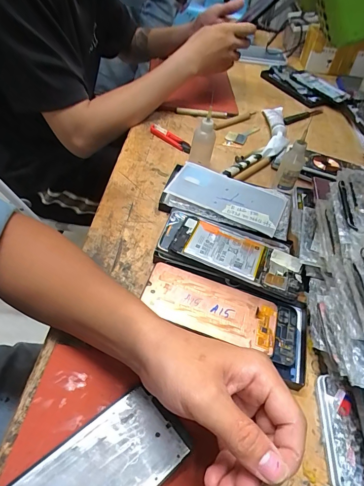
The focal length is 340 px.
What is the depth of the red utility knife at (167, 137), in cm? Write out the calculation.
Opposite edges: (150, 126), (190, 150)
True size across the line of sight: about 8.6 cm
Apparent size = sqrt((190 - 150)^2 + (150 - 126)^2) = 47 px
Distance = focal length * true size / apparent size = 340 * 8.6 / 47 = 62.2 cm
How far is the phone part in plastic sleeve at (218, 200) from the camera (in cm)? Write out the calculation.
Opposite edges: (170, 179), (282, 216)
True size across the line of sight: about 17.3 cm
Apparent size = sqrt((282 - 170)^2 + (216 - 179)^2) = 118 px
Distance = focal length * true size / apparent size = 340 * 17.3 / 118 = 49.8 cm
